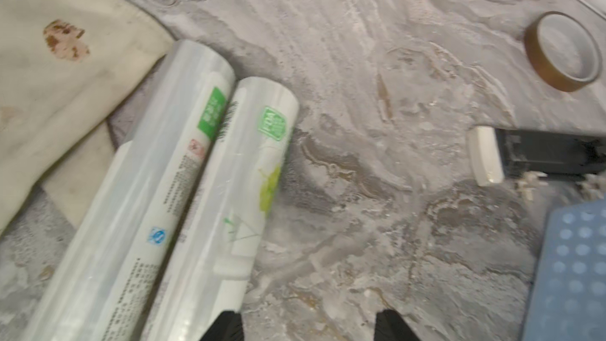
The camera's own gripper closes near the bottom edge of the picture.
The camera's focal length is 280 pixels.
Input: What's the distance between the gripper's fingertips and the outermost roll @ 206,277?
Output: Around 9.0 cm, I'd say.
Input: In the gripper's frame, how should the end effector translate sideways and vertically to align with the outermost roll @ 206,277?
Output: Go 5.9 cm left and 3.7 cm down.
